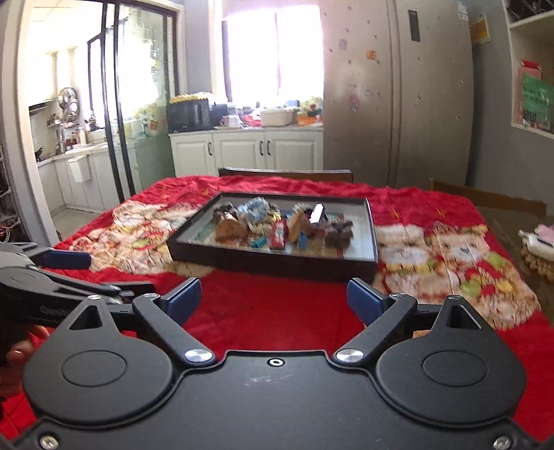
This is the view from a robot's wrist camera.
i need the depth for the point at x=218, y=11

190.2 centimeters

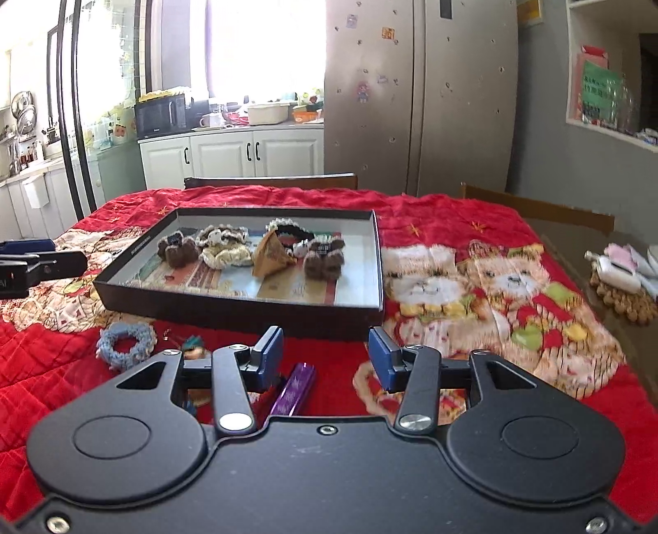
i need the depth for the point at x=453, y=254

39.5 centimeters

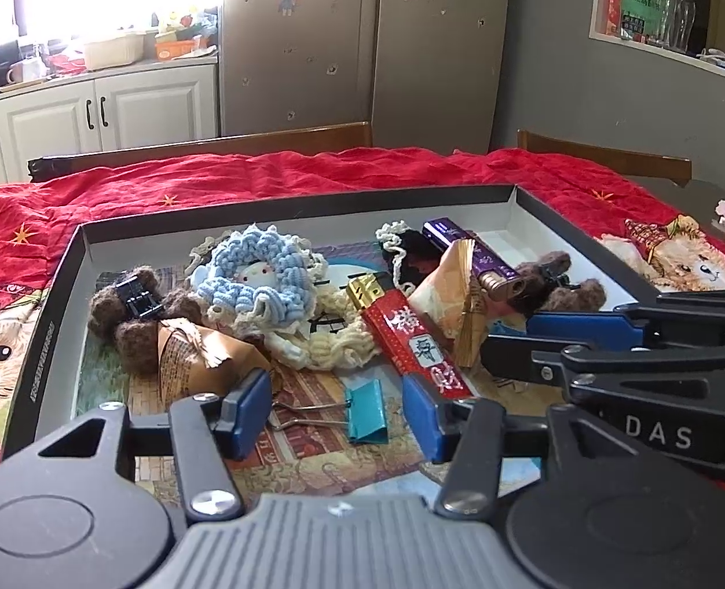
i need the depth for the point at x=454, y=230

26.2 centimeters

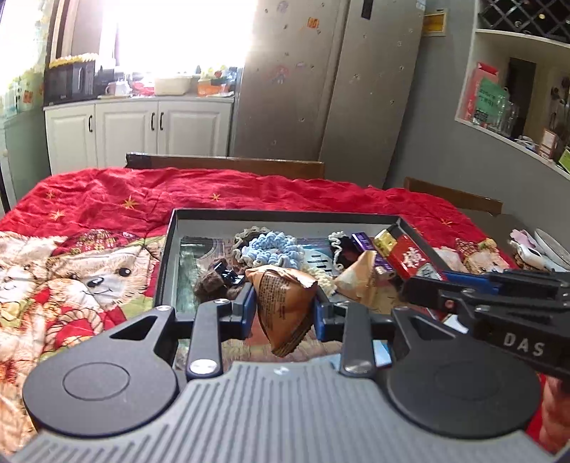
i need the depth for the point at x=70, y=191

34.8 centimeters

